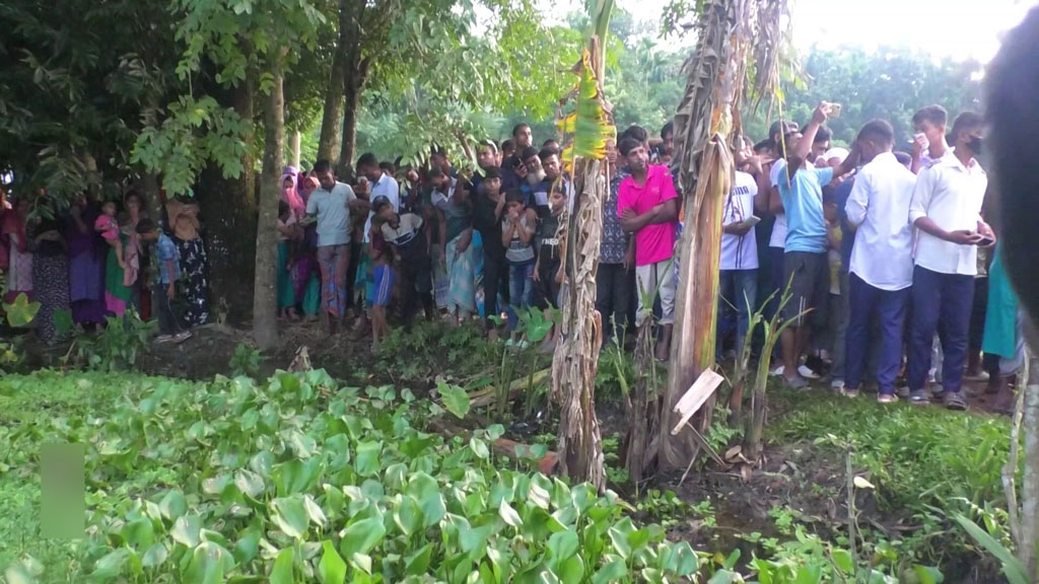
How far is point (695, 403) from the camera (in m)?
4.434
